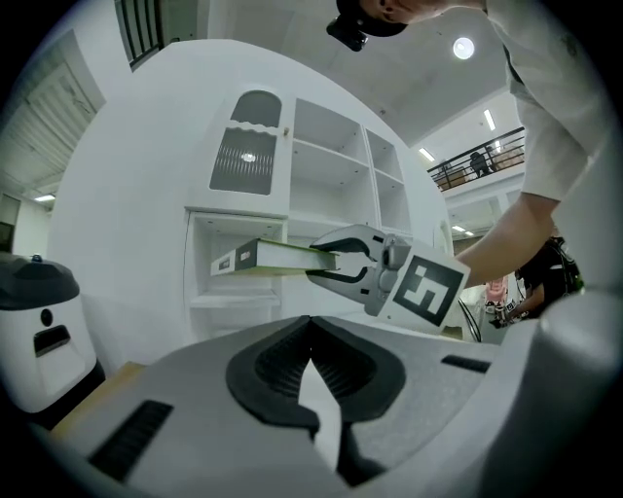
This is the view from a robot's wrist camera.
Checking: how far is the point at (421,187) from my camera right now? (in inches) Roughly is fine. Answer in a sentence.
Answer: The camera is separated from the point at (421,187) by 51 inches.
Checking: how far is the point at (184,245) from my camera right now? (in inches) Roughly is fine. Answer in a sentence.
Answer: The camera is separated from the point at (184,245) by 13 inches.
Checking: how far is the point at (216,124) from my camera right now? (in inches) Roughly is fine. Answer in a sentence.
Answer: The camera is separated from the point at (216,124) by 14 inches.
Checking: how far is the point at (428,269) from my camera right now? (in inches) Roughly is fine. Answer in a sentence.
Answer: The camera is separated from the point at (428,269) by 5 inches.
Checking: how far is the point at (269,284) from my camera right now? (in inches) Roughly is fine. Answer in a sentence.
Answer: The camera is separated from the point at (269,284) by 23 inches.
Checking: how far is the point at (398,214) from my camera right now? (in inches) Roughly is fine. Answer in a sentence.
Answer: The camera is separated from the point at (398,214) by 30 inches.
